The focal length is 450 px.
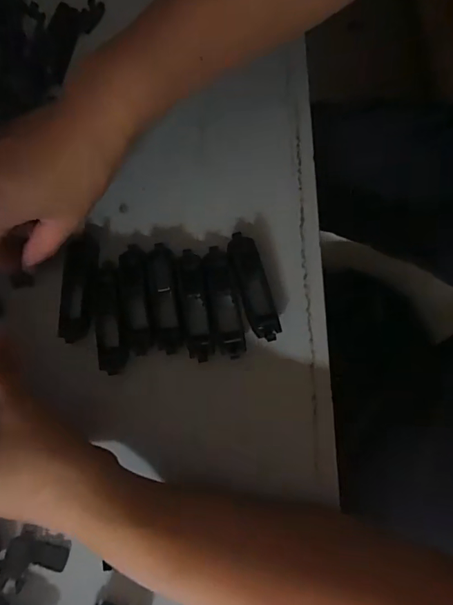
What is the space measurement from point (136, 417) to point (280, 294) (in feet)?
0.394

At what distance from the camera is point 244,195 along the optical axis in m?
0.320

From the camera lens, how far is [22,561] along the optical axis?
24.8 cm

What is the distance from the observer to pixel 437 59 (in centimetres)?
61.8

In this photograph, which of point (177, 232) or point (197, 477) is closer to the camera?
point (197, 477)

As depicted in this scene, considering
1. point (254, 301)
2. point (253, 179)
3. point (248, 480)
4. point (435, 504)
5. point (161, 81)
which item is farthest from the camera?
point (435, 504)

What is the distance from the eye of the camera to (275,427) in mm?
277

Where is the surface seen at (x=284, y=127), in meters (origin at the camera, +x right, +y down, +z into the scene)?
(0.041, -0.127, 0.335)

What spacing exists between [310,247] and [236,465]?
0.486 ft

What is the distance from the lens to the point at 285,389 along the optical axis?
0.284 metres

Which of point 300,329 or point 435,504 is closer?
point 300,329

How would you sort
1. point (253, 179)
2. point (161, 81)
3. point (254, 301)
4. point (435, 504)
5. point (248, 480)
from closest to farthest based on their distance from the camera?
point (161, 81), point (248, 480), point (254, 301), point (253, 179), point (435, 504)

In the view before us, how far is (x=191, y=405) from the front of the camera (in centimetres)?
28.4

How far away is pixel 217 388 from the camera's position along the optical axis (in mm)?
287

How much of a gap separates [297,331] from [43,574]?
0.670 ft

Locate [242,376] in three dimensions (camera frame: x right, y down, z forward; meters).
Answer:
(0.009, 0.047, 0.288)

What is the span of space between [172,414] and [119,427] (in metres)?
0.034

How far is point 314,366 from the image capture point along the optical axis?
284 millimetres

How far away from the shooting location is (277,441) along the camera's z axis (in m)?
0.273

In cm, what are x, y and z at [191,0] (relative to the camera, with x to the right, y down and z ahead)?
(-1.9, -15.8, 23.9)

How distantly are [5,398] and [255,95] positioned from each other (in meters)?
0.264

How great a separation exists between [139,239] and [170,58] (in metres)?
0.115

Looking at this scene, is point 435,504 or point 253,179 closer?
point 253,179
